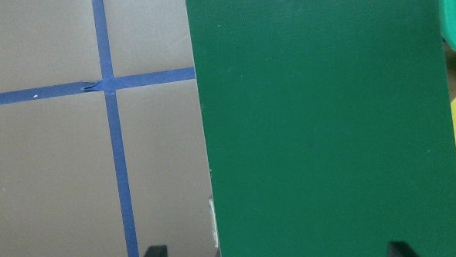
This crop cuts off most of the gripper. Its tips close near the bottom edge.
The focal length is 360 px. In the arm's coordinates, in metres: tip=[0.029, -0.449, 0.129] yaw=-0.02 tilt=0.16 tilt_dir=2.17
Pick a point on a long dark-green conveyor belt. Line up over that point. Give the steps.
Long dark-green conveyor belt: pixel (314, 31)
Spot straight below the gripper: (277, 216)
Gap right in the image ~ 0.026 m
Gap up in the image ~ 0.113 m
Image right, in the arm's axes = (cos(yaw), sin(yaw)) = (cos(-0.02), sin(-0.02)) = (1.000, -0.020)
Image up, in the arm's axes = (-sin(yaw), cos(yaw)) = (0.020, 1.000)
Move = gap right * image right + gap up * image up = 0.026 * (1.000, -0.020) + 0.113 * (0.020, 1.000) = (0.028, 0.112) m
New position = tip + move = (0.029, -0.449) + (0.028, 0.112) = (0.057, -0.337) m
Length of the move = sqrt(0.028**2 + 0.112**2) = 0.115 m
Already lined up (within 0.02 m)? 0.115 >= 0.02, so no
